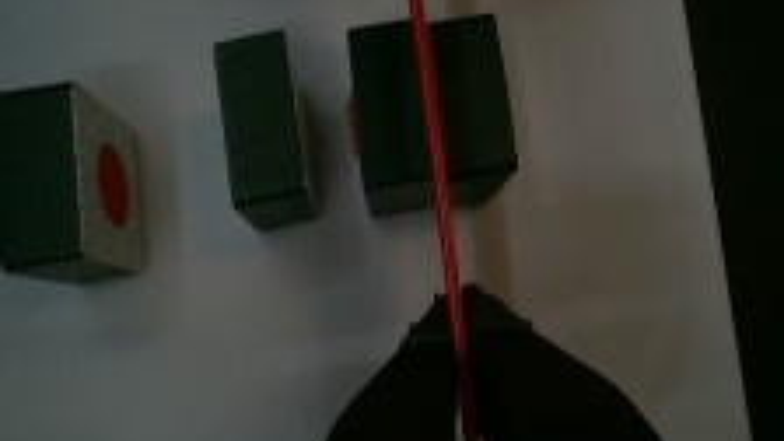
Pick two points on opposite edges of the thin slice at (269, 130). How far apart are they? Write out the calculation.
Actual span ≈ 1.9 cm
Opposite edges: (226, 136), (306, 126)
Span in the image = √((306 − 226)² + (136 − 126)²) = 81 px
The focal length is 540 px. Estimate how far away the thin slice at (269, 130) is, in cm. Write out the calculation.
Distance from the camera = focal length × actual span ÷ span in the image = 540 × 1.9 ÷ 81 = 12.7 cm
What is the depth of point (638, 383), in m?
0.166
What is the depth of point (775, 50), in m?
0.185
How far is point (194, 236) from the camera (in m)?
0.161
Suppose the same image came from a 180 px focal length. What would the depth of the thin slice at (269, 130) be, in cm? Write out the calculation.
Distance from the camera = focal length × actual span ÷ span in the image = 180 × 1.9 ÷ 81 = 4.2 cm
